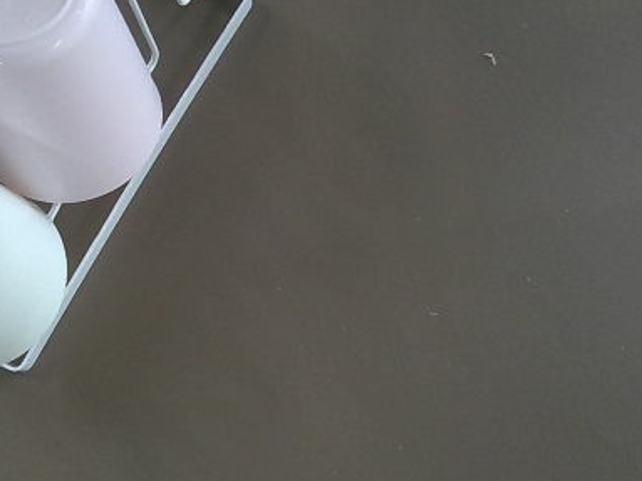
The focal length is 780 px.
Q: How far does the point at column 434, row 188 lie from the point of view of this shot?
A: It's about 40.6cm away.
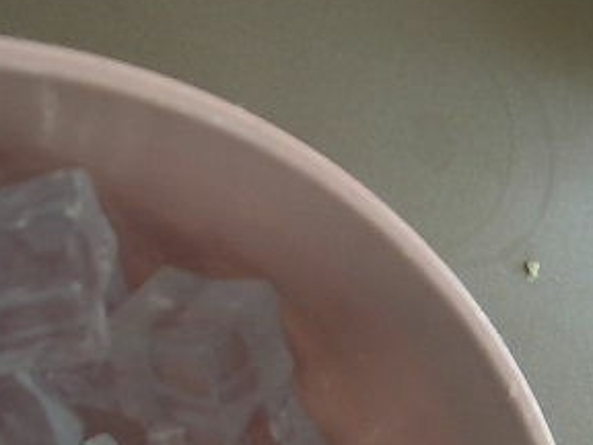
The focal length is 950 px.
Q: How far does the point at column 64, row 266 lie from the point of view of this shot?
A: It's about 14.2cm away.
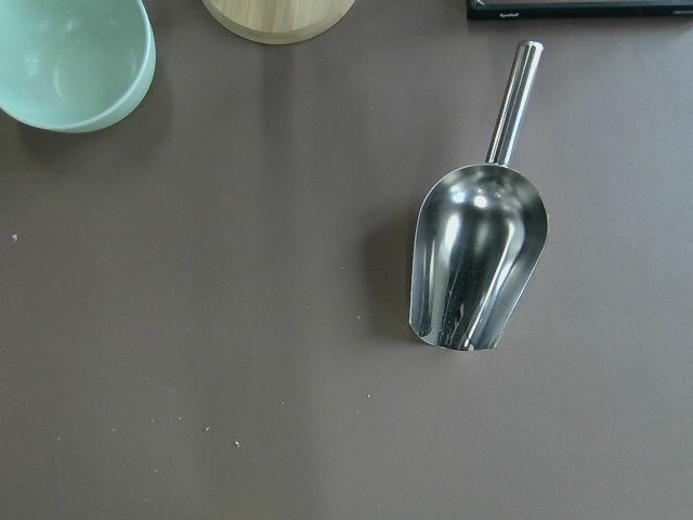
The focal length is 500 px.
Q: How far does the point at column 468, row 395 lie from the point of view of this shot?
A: It's about 40.4cm away.
